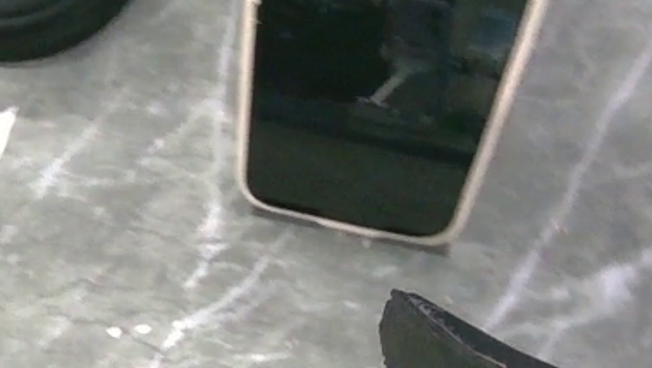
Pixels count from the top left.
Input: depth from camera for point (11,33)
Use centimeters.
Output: About 27.4 cm.
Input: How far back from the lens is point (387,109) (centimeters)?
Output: About 22.5 cm.
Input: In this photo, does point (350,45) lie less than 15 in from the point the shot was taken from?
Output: Yes.
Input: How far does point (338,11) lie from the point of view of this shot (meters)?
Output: About 0.206 m.
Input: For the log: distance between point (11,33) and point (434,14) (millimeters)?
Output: About 164 mm.
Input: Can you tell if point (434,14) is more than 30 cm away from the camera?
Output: No.
